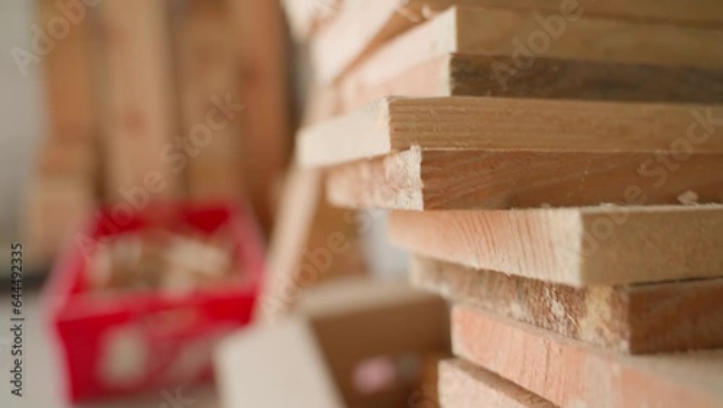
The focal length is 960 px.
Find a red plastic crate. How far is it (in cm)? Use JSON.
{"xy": [148, 314], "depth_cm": 181.7}
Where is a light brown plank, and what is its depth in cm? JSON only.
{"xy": [307, 245], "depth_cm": 179.0}
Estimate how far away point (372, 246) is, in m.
2.019
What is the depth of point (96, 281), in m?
2.053
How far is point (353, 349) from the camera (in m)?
1.575
